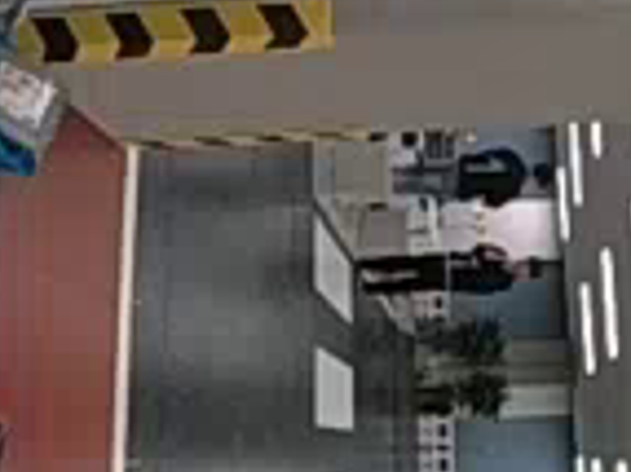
The camera is separated from pixel 169,156 by three hundred sixty-nine centimetres.
Pixel 311,412 sits six hundred fifty-six centimetres from the camera.
The estimated depth of pixel 112,147 from the camera is three hundred ten centimetres.
Looking through the camera, pixel 37,63 is about two hundred forty-six centimetres away.
For pixel 187,86 versus pixel 544,297, closer to the camera is pixel 187,86.
